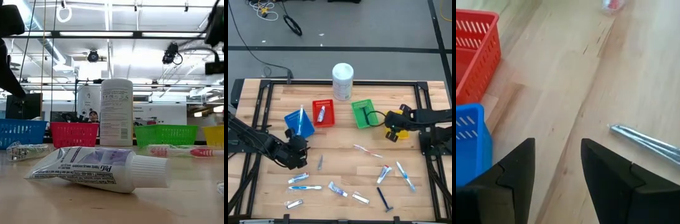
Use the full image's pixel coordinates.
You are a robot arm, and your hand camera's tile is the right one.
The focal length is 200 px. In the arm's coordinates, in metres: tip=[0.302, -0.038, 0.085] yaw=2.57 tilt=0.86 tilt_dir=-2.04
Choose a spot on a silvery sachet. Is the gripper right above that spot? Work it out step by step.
Silvery sachet: at (657, 148)
Where the gripper would land: (563, 179)
Offset right in the picture ≈ 0.083 m
Offset up in the picture ≈ 0.022 m
Picture right, in the arm's axes = (cos(yaw), sin(yaw)) = (cos(2.57), sin(2.57)) = (-0.841, 0.541)
Picture up, in the arm's axes = (-sin(yaw), cos(yaw)) = (-0.541, -0.841)
Move = offset right × picture right + offset up × picture up = 0.083 × (-0.841, 0.541) + 0.022 × (-0.541, -0.841) = (-0.082, 0.026) m
New position = tip + move = (0.302, -0.038) + (-0.082, 0.026) = (0.220, -0.012) m
Distance to move = √((-0.082)² + 0.026²) = 0.086 m
Lined up (within 0.02 m)? 0.086 ≥ 0.02, so no
